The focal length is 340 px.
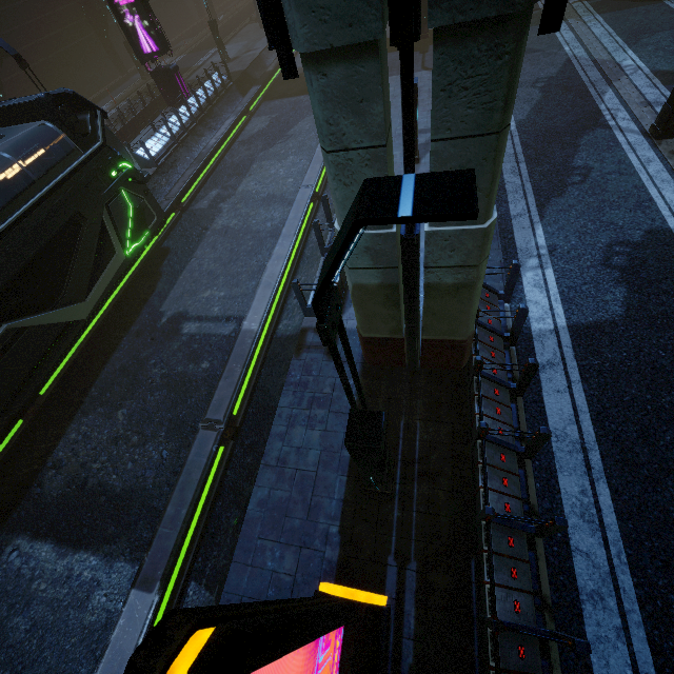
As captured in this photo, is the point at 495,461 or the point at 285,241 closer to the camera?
the point at 495,461

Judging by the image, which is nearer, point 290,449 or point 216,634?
point 216,634

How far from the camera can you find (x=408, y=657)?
4.75m

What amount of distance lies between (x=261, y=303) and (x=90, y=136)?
737 cm

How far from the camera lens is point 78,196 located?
32.5 ft

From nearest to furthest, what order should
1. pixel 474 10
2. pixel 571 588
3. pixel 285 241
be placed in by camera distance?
pixel 474 10
pixel 571 588
pixel 285 241

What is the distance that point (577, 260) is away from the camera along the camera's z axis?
8.30m

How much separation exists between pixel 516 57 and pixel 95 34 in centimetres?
4059

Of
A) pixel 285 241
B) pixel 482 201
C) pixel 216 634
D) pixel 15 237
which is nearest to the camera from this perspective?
pixel 216 634

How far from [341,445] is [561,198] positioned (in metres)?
9.37

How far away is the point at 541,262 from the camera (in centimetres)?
847

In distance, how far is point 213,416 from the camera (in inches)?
319

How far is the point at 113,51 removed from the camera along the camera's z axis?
96.3ft

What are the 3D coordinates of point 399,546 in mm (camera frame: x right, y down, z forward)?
(1031, 3441, 5547)

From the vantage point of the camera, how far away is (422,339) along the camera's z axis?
6414 millimetres

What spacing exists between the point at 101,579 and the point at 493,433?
8481mm

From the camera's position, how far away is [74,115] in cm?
1005

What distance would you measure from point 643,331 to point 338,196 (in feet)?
22.9

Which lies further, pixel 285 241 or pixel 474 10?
pixel 285 241

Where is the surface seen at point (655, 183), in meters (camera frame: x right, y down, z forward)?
(8.83, -4.25, 9.34)

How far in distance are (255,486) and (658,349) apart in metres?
8.36

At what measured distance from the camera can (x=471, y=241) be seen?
450cm

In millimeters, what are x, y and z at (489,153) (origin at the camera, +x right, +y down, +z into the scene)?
(1634, -1974, 3619)
